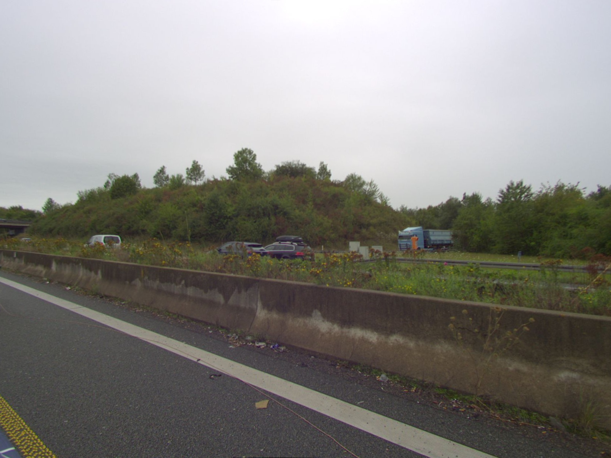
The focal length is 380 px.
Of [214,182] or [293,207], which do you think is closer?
[293,207]

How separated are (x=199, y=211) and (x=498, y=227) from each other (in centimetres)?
4406

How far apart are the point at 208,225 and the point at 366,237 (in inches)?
1019

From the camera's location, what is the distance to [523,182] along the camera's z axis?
39.3 m

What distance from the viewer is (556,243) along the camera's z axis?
32820mm

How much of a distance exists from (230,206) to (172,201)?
1791 centimetres

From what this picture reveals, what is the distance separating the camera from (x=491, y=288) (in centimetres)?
497

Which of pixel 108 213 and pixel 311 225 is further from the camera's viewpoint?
pixel 108 213

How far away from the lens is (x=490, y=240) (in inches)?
1764

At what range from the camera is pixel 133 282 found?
8014 millimetres

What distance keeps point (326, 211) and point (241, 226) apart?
58.4 ft

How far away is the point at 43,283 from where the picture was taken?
37.0 ft

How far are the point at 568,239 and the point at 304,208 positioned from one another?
39330 mm

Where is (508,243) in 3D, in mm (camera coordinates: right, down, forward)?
(21136, 1434, 41651)

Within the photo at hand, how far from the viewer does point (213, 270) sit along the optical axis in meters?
6.86

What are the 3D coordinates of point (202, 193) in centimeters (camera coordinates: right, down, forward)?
(-1904, -640, 6879)

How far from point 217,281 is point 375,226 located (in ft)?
209

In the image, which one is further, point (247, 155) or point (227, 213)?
point (247, 155)

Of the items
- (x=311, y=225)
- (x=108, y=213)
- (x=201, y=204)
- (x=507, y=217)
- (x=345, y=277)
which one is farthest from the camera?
(x=108, y=213)

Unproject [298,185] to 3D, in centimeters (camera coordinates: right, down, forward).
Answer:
(-152, -797, 7115)

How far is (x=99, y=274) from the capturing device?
367 inches

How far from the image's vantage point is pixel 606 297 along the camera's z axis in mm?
3339

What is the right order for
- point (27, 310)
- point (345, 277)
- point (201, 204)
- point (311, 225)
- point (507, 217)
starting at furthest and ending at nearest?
point (201, 204) > point (311, 225) > point (507, 217) > point (27, 310) > point (345, 277)
